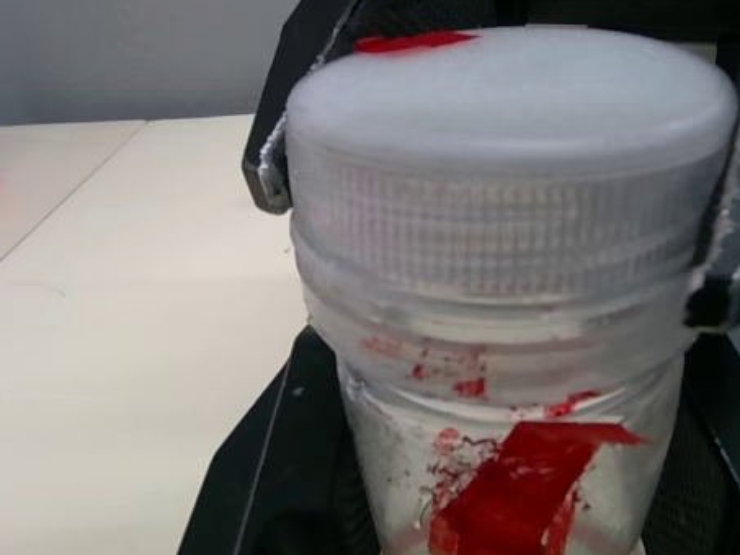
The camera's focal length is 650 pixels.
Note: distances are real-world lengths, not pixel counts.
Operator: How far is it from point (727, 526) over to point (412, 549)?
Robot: ~3 centimetres
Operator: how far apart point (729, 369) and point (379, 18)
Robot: ~5 centimetres
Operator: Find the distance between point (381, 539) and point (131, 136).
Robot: ~60 centimetres
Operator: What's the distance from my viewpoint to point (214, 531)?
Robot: ~6 centimetres
